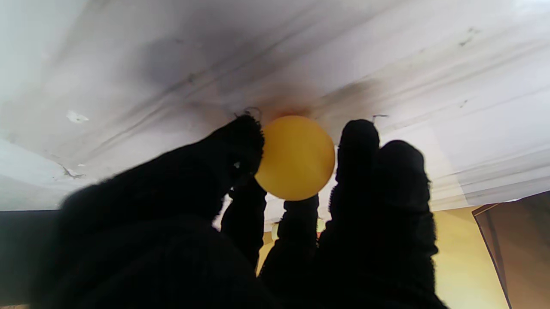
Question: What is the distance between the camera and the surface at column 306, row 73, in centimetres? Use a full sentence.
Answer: The range from the camera to the surface at column 306, row 73 is 9.1 centimetres.

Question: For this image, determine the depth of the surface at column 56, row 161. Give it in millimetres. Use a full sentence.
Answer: The camera sees the surface at column 56, row 161 at a depth of 134 millimetres.

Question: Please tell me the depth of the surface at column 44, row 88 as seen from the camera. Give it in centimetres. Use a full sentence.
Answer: From the viewpoint of this photo, the surface at column 44, row 88 is 8.4 centimetres away.

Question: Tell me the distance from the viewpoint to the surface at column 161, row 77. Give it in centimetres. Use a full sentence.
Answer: The range from the camera to the surface at column 161, row 77 is 8.5 centimetres.

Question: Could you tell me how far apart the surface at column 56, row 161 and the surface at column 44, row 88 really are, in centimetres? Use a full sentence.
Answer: Going straight from the surface at column 56, row 161 to the surface at column 44, row 88 covers 7.0 centimetres.

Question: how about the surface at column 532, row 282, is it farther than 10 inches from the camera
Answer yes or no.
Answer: yes

